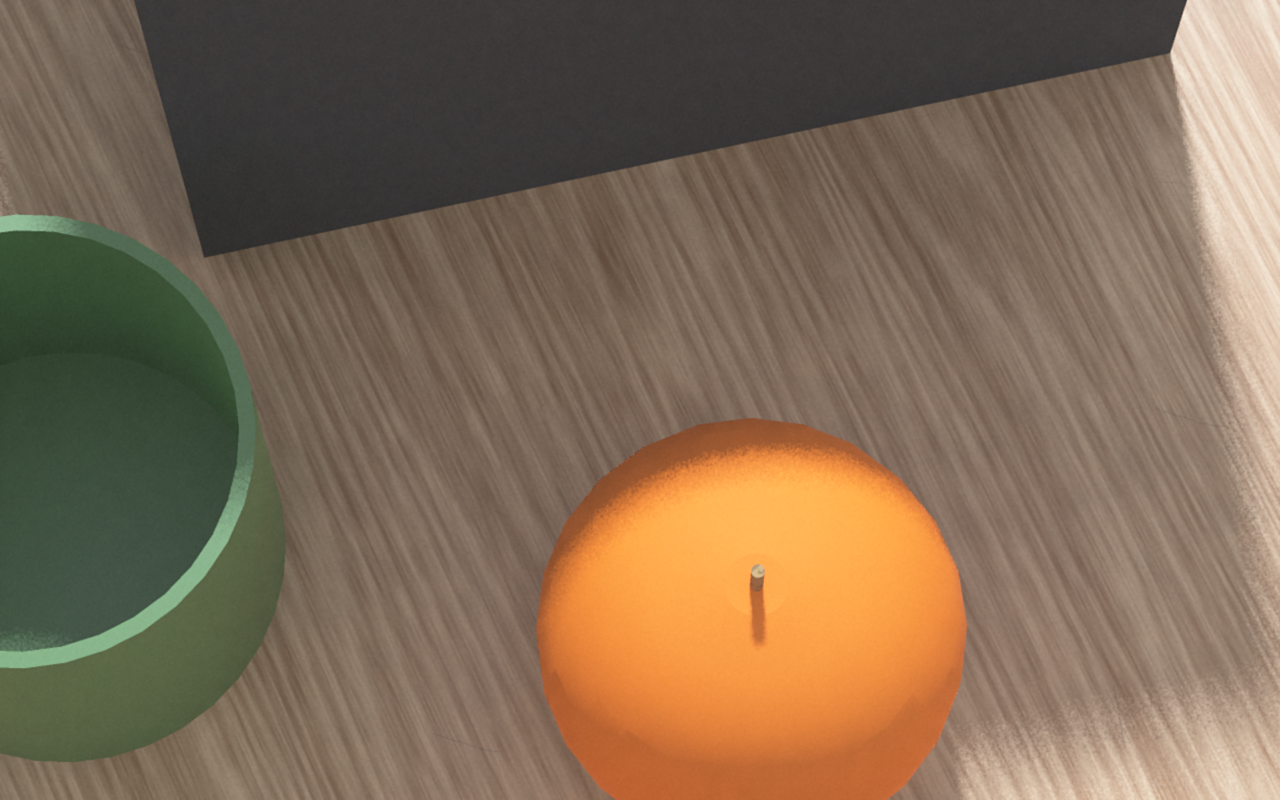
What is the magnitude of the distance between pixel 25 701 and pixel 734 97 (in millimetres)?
184

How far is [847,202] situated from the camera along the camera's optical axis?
95.3cm

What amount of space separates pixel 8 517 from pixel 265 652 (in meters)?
0.057

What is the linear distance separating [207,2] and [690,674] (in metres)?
0.149

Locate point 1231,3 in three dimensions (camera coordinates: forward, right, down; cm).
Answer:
(96.5, 12.1, -8.1)

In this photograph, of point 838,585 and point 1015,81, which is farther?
point 1015,81

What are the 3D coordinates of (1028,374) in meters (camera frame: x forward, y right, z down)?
(0.943, 0.077, -0.005)

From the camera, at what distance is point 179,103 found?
0.864 metres

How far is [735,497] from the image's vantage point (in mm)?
861

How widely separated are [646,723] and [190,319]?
0.372 feet

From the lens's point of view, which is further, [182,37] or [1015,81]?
[1015,81]

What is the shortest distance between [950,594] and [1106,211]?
0.113m

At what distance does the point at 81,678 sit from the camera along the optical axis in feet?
2.811

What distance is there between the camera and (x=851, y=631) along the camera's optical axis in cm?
85.5

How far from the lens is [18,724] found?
2.914 feet

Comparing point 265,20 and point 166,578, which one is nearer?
point 265,20

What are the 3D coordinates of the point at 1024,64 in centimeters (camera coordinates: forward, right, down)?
(94.9, 7.7, -6.7)

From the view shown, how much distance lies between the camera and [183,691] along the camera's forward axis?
2.950 feet

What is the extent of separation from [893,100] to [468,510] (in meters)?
0.119

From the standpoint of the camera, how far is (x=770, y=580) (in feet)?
2.803

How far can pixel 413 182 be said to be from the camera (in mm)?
934
